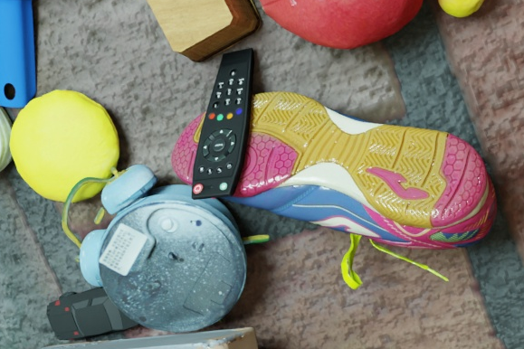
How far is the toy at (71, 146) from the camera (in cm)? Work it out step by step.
Edges: (62, 90), (62, 202)
Physical span: about 9.2 cm
Apparent span = 202 - 90 = 112 px
Focal length: about 830 px
Distance = focal length * physical span / apparent span = 830 * 9.2 / 112 = 68.2 cm
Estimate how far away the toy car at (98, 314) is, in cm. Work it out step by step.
Edges: (56, 336), (136, 322)
Physical span: about 7.1 cm
Apparent span = sqrt((136 - 56)^2 + (336 - 322)^2) = 81 px
Distance = focal length * physical span / apparent span = 830 * 7.1 / 81 = 72.8 cm
